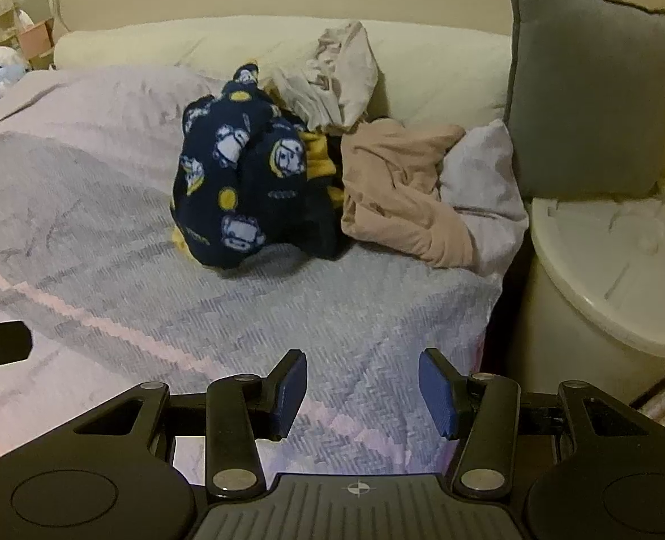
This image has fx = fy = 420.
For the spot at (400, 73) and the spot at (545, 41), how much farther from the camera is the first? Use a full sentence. The depth gap between the spot at (545, 41) and the farther spot at (400, 73) is 6 inches.
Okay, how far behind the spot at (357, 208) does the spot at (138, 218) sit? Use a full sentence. The additional distance from the camera to the spot at (138, 218), beyond the spot at (357, 208), is 4 inches.
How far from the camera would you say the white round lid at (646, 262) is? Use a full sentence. The distance from the camera to the white round lid at (646, 262) is 24 inches.
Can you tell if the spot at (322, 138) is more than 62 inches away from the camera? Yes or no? No
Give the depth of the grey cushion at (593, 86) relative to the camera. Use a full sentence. The distance from the camera to the grey cushion at (593, 86) is 22 inches.
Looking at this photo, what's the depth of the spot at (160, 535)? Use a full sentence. The depth of the spot at (160, 535) is 2 inches.
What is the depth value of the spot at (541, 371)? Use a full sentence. Seen from the camera, the spot at (541, 371) lies at a depth of 30 inches.
